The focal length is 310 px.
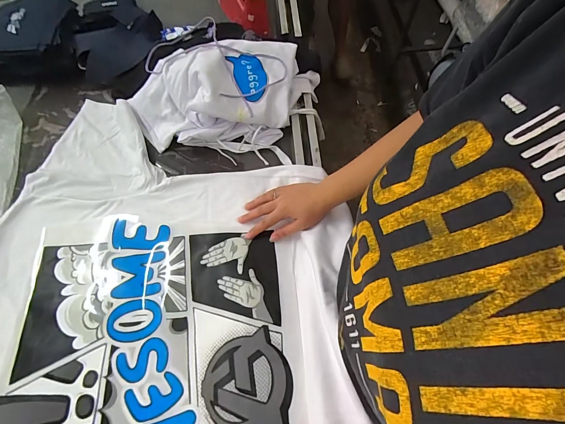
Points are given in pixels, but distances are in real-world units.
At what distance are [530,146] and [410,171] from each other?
0.083 meters

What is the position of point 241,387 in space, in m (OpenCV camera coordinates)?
(-0.061, 0.264, 0.462)

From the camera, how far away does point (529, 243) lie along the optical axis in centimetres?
16.9

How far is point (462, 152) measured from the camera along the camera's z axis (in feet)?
0.683

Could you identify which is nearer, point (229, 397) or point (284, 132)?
point (229, 397)

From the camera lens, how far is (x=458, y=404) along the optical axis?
7.23 inches

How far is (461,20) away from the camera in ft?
3.840

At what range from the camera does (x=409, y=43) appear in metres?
1.675

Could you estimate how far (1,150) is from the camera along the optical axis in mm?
618

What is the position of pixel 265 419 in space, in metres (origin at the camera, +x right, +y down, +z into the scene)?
(-0.025, 0.302, 0.445)

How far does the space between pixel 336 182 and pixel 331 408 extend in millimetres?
339

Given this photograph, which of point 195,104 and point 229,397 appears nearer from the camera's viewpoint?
point 229,397

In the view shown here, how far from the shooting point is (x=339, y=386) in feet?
1.473

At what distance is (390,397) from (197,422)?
0.338 m

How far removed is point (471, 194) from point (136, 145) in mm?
607

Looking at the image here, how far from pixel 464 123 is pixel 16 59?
0.857 meters

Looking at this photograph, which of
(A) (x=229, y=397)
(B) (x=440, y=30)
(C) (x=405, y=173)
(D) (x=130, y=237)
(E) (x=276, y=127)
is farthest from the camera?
(B) (x=440, y=30)

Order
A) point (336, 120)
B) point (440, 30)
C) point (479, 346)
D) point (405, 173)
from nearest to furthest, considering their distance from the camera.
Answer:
point (479, 346), point (405, 173), point (336, 120), point (440, 30)

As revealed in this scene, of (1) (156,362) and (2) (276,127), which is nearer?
(1) (156,362)

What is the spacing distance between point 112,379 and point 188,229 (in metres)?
0.259

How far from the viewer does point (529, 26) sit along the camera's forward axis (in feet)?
0.582

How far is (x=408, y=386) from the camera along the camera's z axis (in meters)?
0.214

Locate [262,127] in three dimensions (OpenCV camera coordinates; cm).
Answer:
(-4.2, -17.7, 64.2)
